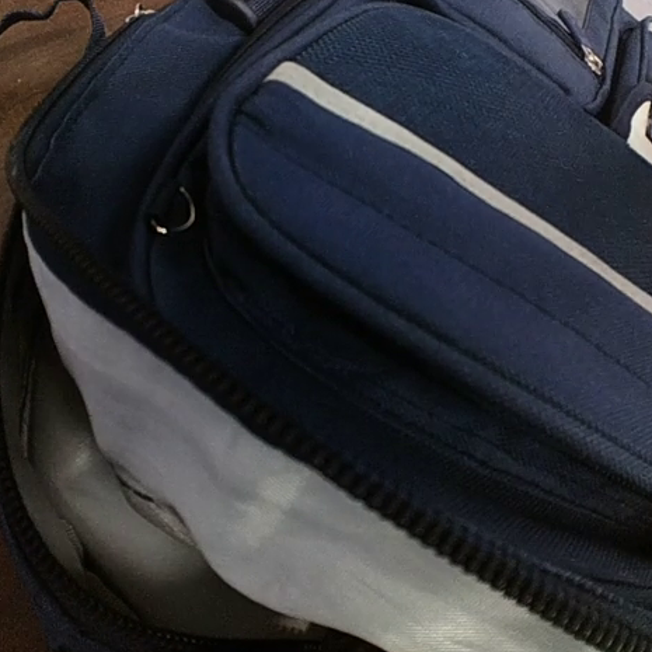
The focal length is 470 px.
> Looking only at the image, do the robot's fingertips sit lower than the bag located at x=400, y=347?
yes
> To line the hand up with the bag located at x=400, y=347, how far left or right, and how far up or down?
0.3 cm to the right, then 4.9 cm up
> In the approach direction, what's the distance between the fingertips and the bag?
1.4 cm
